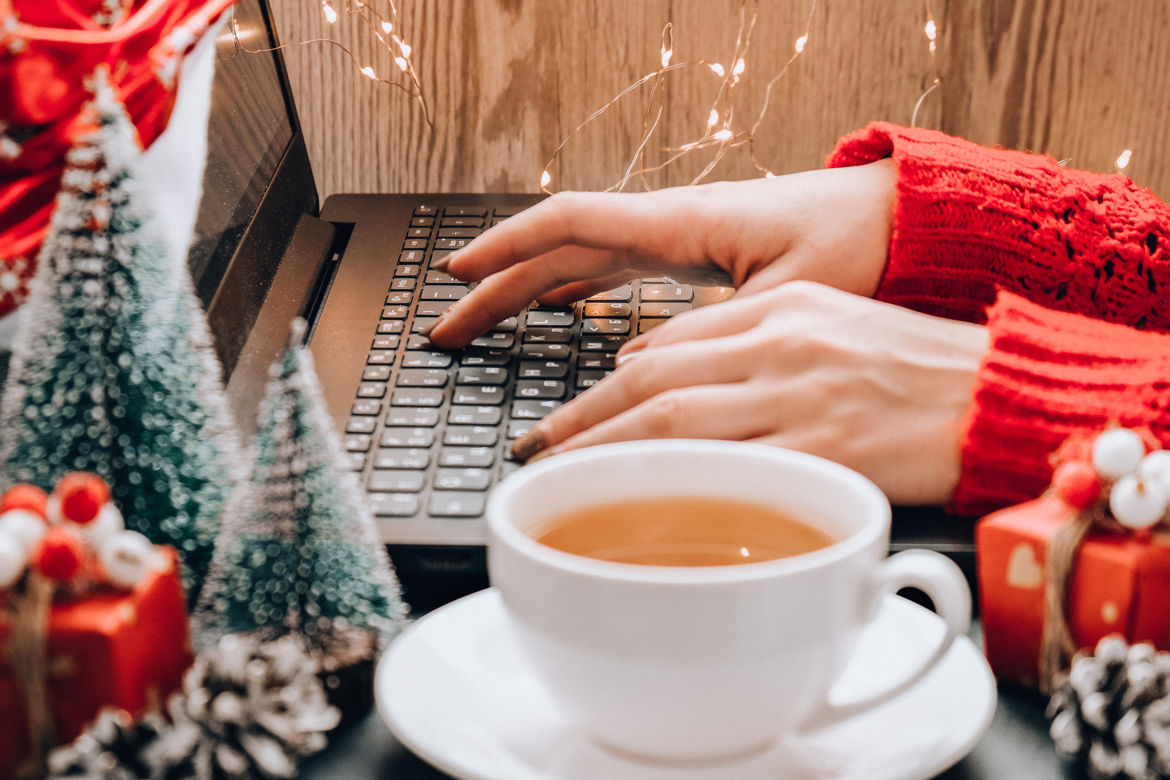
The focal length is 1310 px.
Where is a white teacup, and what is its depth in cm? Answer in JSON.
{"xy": [704, 615], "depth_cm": 30.9}
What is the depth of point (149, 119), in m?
0.42
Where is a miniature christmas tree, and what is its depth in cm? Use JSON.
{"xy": [300, 527], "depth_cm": 34.1}
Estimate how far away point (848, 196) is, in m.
0.58
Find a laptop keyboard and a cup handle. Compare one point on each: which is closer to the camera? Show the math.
Laptop keyboard: pixel (481, 382), depth ~ 51.5 cm
Cup handle: pixel (947, 608), depth ~ 33.5 cm
Compare the depths: 33.5 < 51.5
Answer: cup handle
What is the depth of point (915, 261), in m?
0.56
